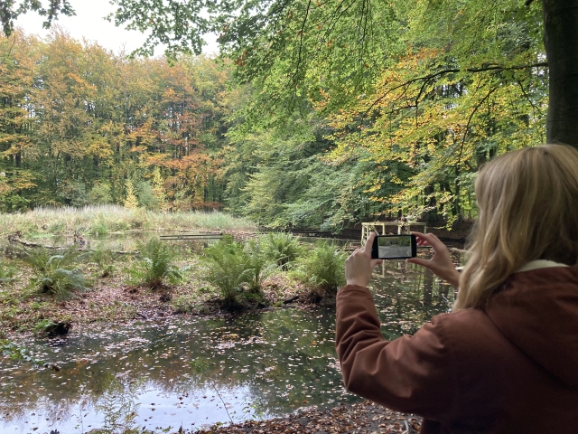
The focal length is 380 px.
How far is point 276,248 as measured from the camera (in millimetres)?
10148

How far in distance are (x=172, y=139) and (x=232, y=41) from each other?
102 ft

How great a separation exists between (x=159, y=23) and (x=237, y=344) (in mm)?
4178

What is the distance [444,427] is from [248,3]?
183 inches

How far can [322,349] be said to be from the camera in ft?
16.3

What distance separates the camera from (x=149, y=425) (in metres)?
3.14

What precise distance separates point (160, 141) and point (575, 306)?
36052mm

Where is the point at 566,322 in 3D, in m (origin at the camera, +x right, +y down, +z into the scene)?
(0.52, 0.20, 0.71)

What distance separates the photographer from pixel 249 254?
8.48 metres

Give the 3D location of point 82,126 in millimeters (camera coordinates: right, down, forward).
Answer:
(-15920, -7002, 29359)

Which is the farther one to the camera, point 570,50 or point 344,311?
point 570,50

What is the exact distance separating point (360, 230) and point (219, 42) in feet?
56.4

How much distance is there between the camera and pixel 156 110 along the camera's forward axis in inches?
1297

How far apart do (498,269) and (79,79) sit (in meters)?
33.3

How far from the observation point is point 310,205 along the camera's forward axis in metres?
18.6

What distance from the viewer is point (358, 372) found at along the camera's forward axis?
0.90 meters

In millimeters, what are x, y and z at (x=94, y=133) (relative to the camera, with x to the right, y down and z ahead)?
(-15414, -6616, 30141)

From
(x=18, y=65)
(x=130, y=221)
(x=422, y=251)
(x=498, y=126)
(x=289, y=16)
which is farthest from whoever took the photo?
(x=18, y=65)

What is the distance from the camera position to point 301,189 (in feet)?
73.9

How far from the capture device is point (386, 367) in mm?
858

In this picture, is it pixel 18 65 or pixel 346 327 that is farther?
pixel 18 65

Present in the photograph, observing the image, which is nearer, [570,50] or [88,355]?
[570,50]

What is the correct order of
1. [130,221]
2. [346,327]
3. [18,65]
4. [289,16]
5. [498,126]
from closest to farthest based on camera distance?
[346,327]
[289,16]
[498,126]
[130,221]
[18,65]
